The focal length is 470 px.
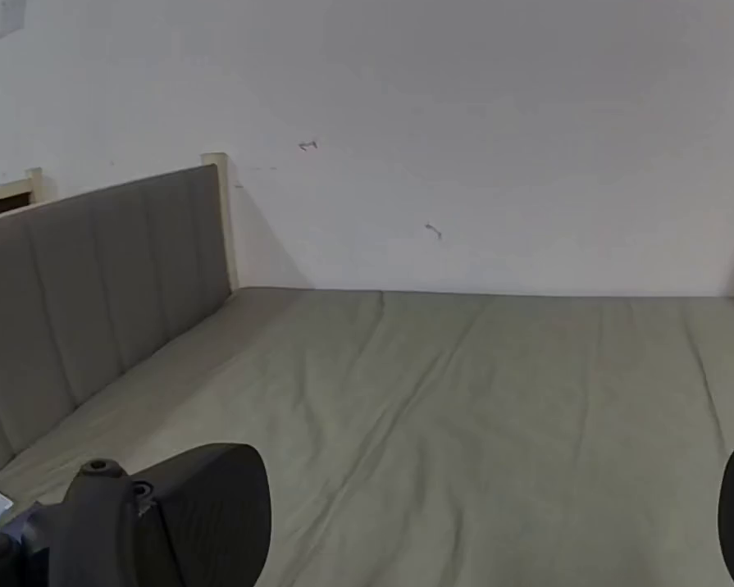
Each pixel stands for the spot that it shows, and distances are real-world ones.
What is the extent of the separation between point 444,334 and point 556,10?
796mm

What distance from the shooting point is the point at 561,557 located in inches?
16.67

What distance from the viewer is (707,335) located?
2.667 ft

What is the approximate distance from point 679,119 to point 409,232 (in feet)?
2.436

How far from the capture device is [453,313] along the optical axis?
105.8 cm

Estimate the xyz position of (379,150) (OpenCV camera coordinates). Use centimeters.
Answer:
(2.2, -35.2, 112.5)

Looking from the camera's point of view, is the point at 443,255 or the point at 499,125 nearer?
the point at 499,125

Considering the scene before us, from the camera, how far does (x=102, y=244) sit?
833mm

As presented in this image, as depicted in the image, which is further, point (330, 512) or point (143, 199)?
point (143, 199)

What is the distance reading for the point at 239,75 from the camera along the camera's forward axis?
1158mm

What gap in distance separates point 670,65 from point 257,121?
1.068 meters

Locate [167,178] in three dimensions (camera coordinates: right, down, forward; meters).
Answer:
(-0.476, -0.249, 1.025)

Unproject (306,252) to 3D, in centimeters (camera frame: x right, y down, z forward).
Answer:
(-16.8, -10.8, 127.9)

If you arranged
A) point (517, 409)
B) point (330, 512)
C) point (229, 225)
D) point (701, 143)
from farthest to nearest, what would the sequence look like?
point (229, 225)
point (701, 143)
point (517, 409)
point (330, 512)

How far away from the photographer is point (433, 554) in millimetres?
460

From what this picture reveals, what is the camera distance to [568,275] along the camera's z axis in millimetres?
1103

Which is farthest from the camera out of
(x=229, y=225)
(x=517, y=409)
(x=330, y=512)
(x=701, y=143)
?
(x=229, y=225)

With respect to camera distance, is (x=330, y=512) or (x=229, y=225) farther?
(x=229, y=225)

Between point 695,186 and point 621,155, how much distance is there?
218 mm

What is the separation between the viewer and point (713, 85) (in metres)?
0.825

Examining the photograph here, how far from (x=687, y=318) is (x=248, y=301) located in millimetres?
1100

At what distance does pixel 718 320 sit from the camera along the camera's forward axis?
867 millimetres

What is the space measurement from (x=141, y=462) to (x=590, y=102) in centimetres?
114.7
